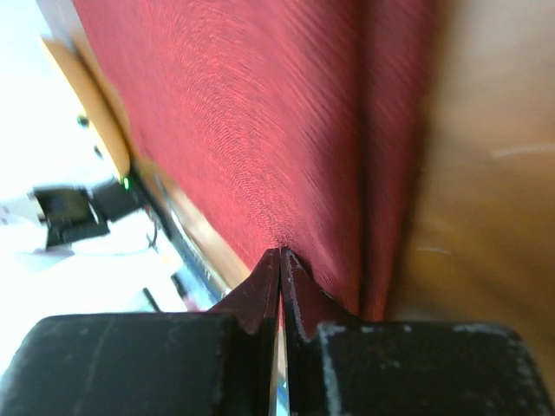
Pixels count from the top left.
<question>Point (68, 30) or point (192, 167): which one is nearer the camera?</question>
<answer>Point (192, 167)</answer>
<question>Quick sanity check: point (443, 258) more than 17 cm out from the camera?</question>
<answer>No</answer>
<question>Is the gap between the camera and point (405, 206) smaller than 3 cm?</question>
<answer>No</answer>
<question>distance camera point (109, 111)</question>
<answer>40.5 cm</answer>
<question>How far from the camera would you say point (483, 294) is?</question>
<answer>7.1 cm</answer>
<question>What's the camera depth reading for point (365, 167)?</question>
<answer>8.2 cm</answer>
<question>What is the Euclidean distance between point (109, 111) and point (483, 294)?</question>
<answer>44.1 cm</answer>
